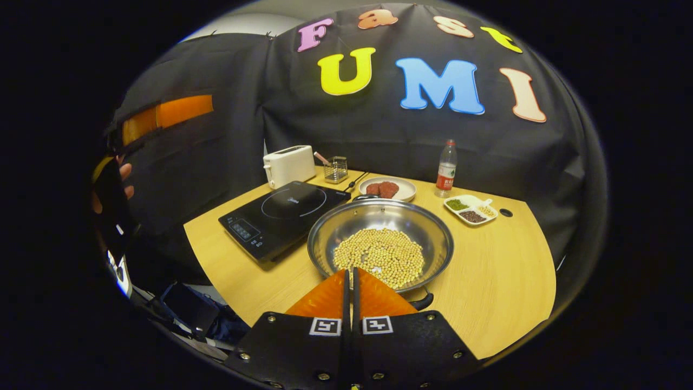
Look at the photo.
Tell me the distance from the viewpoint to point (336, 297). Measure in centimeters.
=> 9.7cm
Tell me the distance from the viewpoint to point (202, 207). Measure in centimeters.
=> 91.4cm
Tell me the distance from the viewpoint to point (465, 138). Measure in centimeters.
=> 54.3cm
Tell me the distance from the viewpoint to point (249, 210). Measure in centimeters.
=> 42.3cm
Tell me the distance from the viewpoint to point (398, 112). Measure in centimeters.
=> 65.2cm
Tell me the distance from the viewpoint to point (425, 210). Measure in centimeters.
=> 34.7cm
